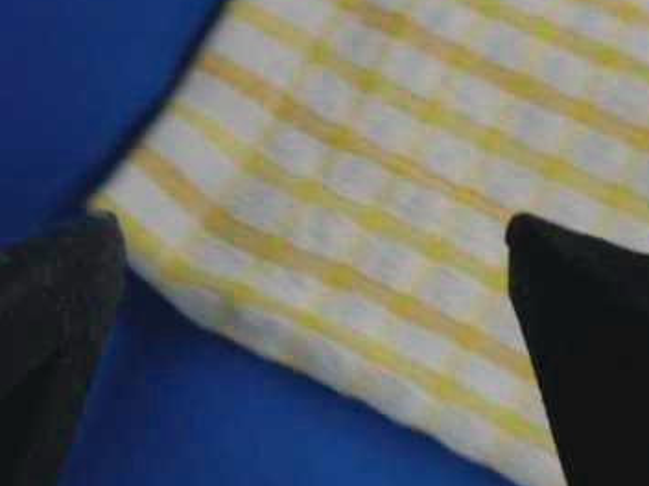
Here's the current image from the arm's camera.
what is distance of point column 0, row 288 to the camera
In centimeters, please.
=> 11.0 centimeters.
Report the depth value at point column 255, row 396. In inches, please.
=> 8.6 inches.
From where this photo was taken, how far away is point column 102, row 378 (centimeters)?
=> 21.9 centimeters.
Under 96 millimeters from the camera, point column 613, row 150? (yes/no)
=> No.
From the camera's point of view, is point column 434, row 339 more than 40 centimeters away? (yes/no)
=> No.
